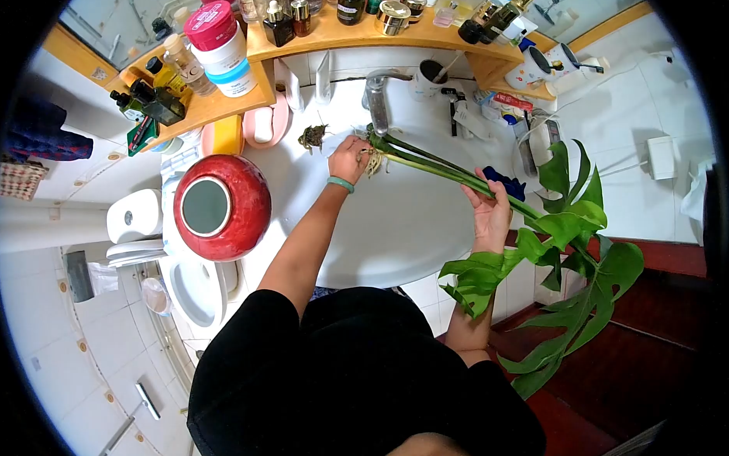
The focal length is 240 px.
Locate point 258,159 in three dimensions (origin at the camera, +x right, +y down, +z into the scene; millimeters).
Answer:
(-251, -163, 513)

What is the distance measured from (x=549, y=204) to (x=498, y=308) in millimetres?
1481

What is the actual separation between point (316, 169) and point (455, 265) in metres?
0.425

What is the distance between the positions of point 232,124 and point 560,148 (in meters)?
0.754

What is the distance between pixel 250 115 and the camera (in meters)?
0.479

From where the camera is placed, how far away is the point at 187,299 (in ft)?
3.213

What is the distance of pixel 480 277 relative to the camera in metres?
0.315

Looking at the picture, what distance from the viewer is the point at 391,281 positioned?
56.4 cm

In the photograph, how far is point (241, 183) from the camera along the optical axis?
1.171 ft

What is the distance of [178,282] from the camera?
963 millimetres

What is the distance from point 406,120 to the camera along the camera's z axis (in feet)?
1.977

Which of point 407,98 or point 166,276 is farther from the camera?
point 166,276

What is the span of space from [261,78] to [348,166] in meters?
0.271

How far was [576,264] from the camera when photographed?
1.271 feet

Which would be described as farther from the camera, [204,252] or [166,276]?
[166,276]

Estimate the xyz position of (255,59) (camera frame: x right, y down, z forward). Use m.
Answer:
(-0.135, -0.211, 0.221)

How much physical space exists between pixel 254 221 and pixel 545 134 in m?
0.788

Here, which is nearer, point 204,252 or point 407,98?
point 204,252

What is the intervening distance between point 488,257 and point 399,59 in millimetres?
482

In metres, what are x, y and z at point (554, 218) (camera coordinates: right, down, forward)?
(0.236, -0.011, 0.227)

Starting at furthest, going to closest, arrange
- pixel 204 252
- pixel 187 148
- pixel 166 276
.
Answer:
pixel 166 276
pixel 187 148
pixel 204 252

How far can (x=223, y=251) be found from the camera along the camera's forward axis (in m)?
0.422

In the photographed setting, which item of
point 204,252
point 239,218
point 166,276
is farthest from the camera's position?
point 166,276
